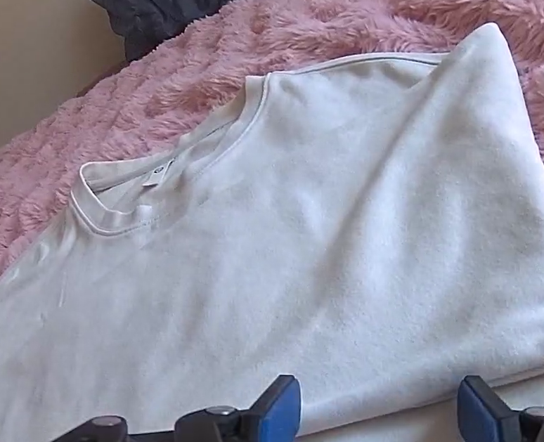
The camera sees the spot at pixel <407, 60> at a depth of 12.7 in.
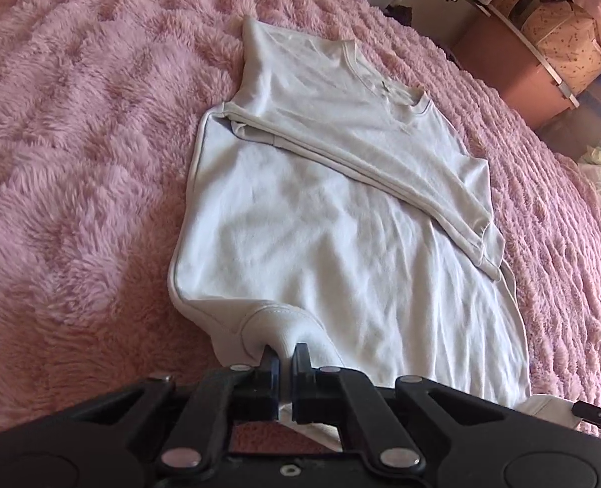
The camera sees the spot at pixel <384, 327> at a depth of 13.4 in.
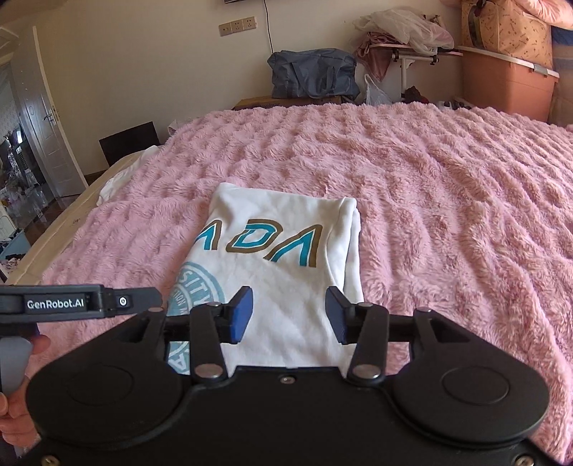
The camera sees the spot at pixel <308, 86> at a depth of 54.2 in.
